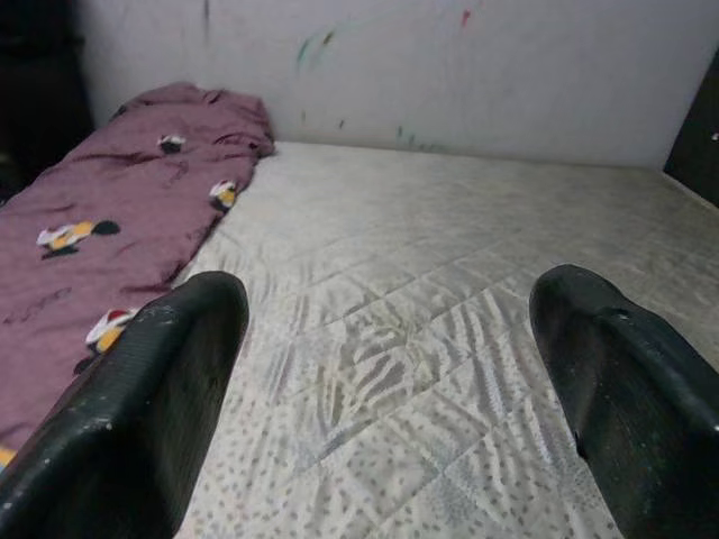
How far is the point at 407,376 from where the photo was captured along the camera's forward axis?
0.63 meters

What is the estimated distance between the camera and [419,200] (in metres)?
1.11

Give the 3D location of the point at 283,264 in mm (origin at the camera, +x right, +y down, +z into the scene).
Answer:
(-144, -13, 839)

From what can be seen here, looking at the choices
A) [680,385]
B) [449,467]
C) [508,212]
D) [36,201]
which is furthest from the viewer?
[508,212]

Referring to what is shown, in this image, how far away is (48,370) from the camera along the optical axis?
1.869ft

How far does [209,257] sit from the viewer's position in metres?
0.84

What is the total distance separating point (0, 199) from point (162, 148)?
43.8 centimetres

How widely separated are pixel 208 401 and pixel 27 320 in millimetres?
716

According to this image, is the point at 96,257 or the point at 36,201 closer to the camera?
the point at 96,257

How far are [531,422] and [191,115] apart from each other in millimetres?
1131

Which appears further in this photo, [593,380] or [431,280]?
[431,280]

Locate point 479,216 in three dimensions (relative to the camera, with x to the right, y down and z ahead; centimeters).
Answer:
(27.1, -12.9, 105.9)

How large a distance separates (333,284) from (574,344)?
722 millimetres

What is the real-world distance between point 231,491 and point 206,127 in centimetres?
100.1

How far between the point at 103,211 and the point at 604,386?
1.01m

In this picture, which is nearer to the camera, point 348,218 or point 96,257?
point 96,257

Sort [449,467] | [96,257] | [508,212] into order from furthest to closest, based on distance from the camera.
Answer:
1. [508,212]
2. [96,257]
3. [449,467]

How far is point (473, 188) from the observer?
3.930ft

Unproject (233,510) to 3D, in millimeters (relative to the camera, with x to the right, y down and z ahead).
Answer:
(-131, 242, 462)

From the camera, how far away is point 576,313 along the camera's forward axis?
0.08 metres

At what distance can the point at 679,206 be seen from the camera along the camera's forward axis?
47.27 inches

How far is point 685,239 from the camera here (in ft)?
3.42

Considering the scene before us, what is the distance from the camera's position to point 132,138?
44.47 inches
